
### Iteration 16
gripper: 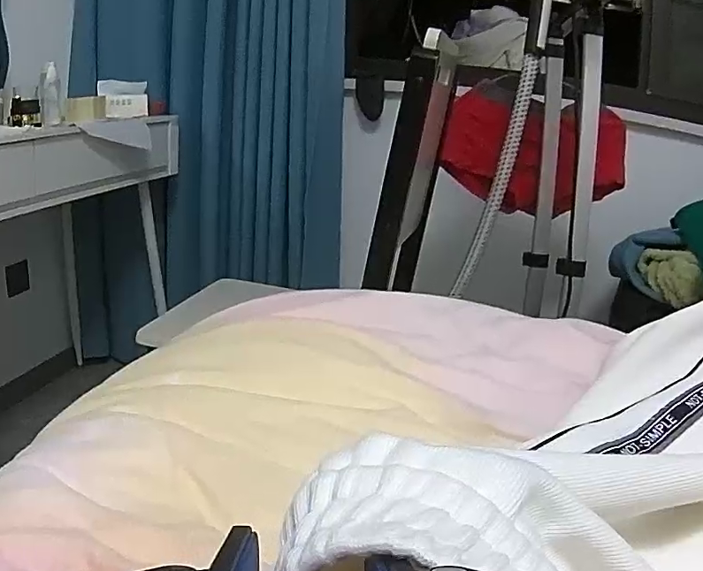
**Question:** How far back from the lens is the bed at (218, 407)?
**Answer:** about 0.39 m

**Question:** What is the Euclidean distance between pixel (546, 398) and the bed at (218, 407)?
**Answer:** about 0.22 m


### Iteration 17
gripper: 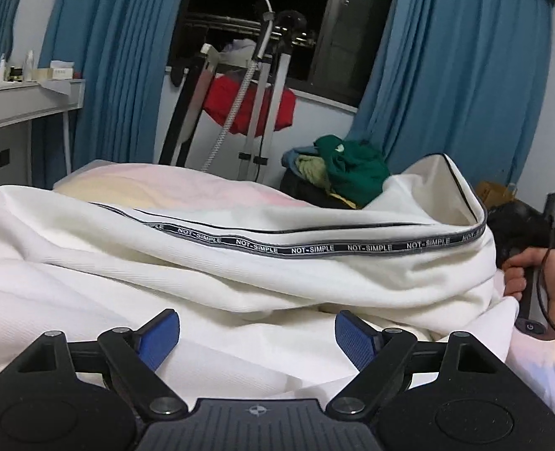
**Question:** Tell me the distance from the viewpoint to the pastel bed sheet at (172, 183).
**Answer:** about 0.47 m

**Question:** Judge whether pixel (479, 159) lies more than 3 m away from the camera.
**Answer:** no

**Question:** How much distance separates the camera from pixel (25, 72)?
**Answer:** about 1.07 m

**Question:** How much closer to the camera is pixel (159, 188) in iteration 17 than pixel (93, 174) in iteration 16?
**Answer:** 1.01 m


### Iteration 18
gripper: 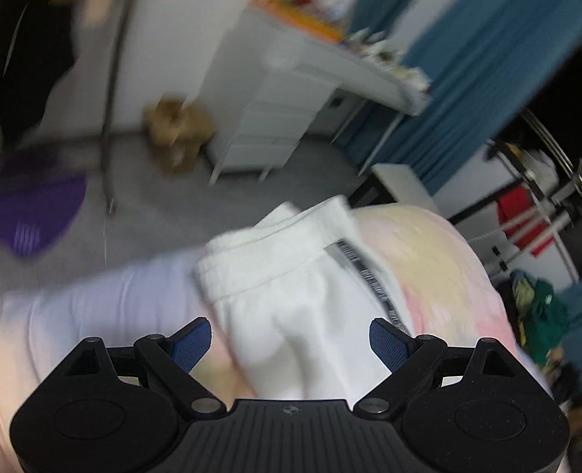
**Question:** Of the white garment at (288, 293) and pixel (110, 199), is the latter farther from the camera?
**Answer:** yes

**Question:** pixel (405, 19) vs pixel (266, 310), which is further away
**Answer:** pixel (405, 19)

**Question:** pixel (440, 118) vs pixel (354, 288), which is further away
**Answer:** pixel (440, 118)

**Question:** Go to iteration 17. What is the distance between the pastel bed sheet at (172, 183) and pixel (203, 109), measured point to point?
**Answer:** about 0.92 m

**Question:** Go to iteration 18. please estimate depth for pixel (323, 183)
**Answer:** about 1.81 m

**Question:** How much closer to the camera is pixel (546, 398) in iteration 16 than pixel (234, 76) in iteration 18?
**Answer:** 0.61 m

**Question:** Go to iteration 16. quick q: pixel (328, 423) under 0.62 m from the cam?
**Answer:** yes

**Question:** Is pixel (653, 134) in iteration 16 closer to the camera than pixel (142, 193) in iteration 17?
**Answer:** no

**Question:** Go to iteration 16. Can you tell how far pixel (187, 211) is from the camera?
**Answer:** about 1.89 m

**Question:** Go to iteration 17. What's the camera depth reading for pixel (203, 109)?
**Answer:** about 1.27 m

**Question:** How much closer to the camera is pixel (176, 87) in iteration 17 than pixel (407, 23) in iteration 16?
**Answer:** 0.41 m

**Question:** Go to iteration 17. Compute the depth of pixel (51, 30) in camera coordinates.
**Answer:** about 1.23 m

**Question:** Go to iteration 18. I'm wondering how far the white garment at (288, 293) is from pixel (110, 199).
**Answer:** about 1.01 m

